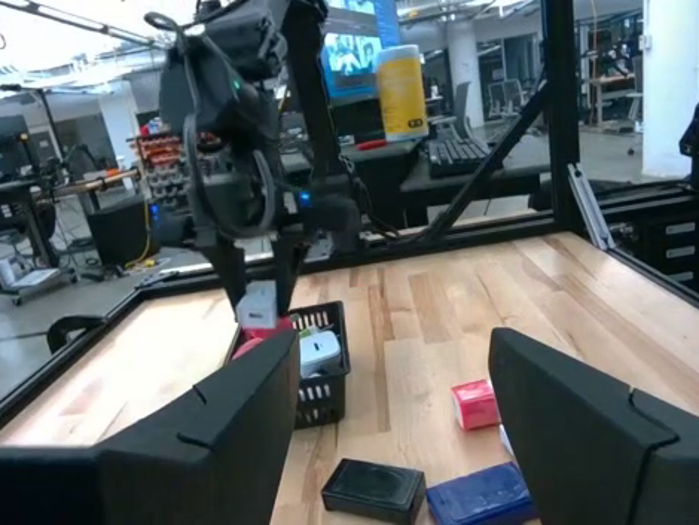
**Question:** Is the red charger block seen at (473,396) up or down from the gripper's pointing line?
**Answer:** Down

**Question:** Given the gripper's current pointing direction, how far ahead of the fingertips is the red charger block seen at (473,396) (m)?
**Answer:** 0.212 metres

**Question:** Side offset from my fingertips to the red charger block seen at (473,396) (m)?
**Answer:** Right by 0.080 metres

